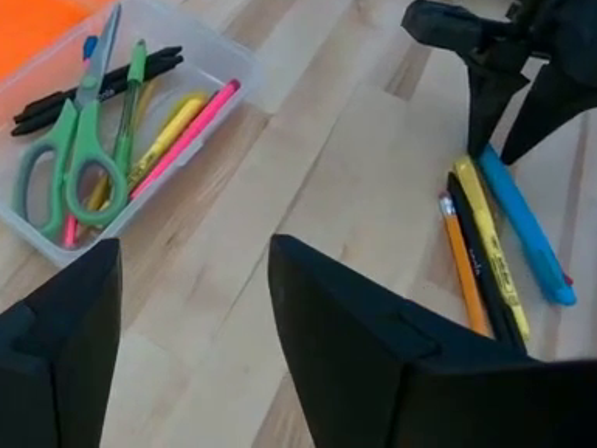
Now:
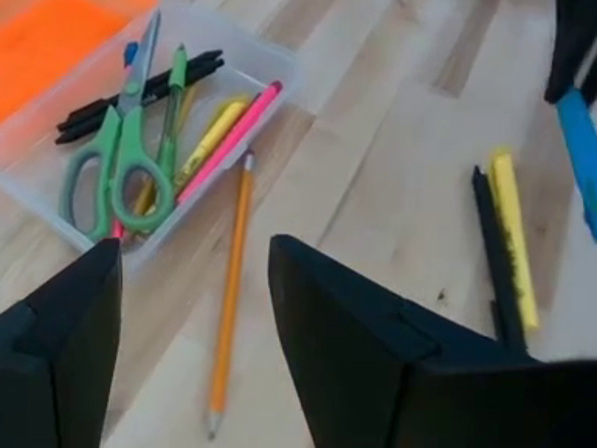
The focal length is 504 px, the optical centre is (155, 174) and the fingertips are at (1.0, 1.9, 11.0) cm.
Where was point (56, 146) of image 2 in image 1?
[11, 138]
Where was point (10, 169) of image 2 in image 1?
out of view
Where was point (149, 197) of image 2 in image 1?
[104, 192]
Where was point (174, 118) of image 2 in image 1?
[131, 113]
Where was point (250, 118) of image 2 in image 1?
[207, 115]
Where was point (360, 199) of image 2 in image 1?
[314, 197]
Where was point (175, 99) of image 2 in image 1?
[133, 95]
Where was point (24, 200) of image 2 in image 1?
out of view
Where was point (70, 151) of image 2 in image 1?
[25, 143]
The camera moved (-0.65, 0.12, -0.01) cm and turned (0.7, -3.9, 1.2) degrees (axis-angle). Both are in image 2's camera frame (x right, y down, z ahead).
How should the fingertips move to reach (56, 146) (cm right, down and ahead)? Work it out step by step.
Same point in image 1: (11, 138)
Lens distortion: small
Corrected for the turn = (11, 138) rotated by (-0.7, 3.9, -1.2) degrees = (47, 147)
Disparity in x = 47 - 56 = -9 px, too small to triangulate
Depth ~ 36.1 cm
Right of the camera = (x - centre x) * depth / focal length = (56 - 155) * 36.1 / 504 = -7.1 cm
Down from the camera = (y - centre y) * depth / focal length = (146 - 174) * 36.1 / 504 = -2.0 cm
Offset = (right, down, depth) - fingertips = (-7.1, -2.0, 36.1) - (1.0, 1.9, 11.0) = (-8.1, -3.9, 25.1) cm
Would closing now pinch that exact spot? no
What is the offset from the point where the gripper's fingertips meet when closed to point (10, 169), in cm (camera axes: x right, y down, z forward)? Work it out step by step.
Same point in image 1: out of view, so can't triangulate
Depth ~ 34.7 cm
Right of the camera = (x - centre x) * depth / focal length = (10 - 155) * 34.7 / 504 = -10.0 cm
Down from the camera = (y - centre y) * depth / focal length = (169 - 174) * 34.7 / 504 = -0.3 cm
Offset = (right, down, depth) - fingertips = (-10.0, -0.3, 34.7) - (1.0, 1.9, 11.0) = (-11.0, -2.2, 23.7) cm
Would closing now pinch that exact spot? no
